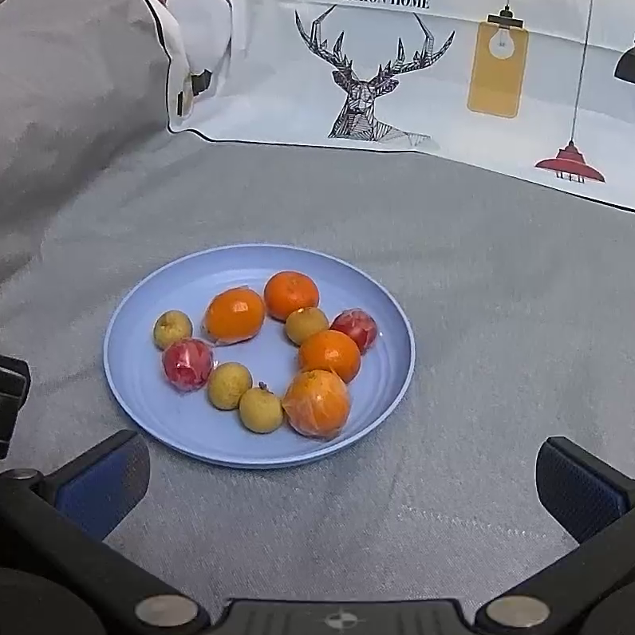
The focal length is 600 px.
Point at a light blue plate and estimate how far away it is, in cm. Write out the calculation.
Location: (143, 395)
Opposite edges: (102, 356), (417, 356)
Apparent size = 417 - 102 = 315 px
Actual size ~ 20.3 cm
Distance from the camera = focal length * actual size / apparent size = 600 * 20.3 / 315 = 38.7 cm
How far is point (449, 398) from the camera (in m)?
0.38
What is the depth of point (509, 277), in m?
0.49
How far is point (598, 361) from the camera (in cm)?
41.6
